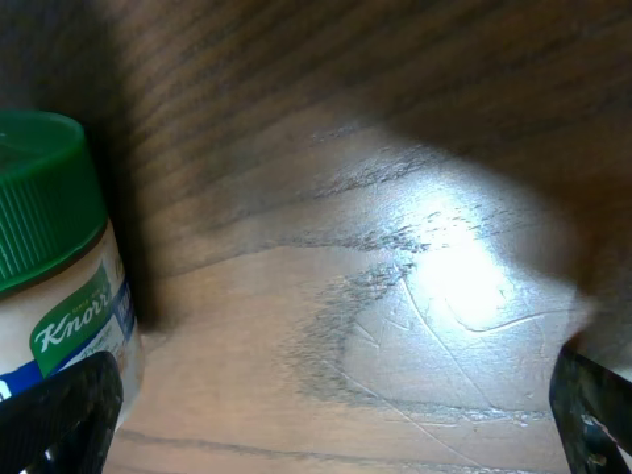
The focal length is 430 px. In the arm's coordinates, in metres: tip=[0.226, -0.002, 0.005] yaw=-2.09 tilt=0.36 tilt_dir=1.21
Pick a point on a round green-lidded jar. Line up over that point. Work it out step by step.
Round green-lidded jar: at (23, 307)
Spot straight below the gripper: (358, 332)
Error right in the image ≈ -0.059 m
Error up in the image ≈ 0.022 m
Image right, in the arm's axes = (cos(yaw), sin(yaw)) = (cos(-2.09), sin(-2.09)) = (-0.496, -0.868)
Image up, in the arm's axes = (-sin(yaw), cos(yaw)) = (0.868, -0.496)
Move = error right × image right + error up × image up = -0.059 × (-0.496, -0.868) + 0.022 × (0.868, -0.496) = (0.048, 0.040) m
Target = tip + move = (0.226, -0.002) + (0.048, 0.040) = (0.274, 0.038) m
Distance to move = √(0.048² + 0.040²) = 0.062 m
Already lined up (within 0.02 m)? 0.062 ≥ 0.02, so no
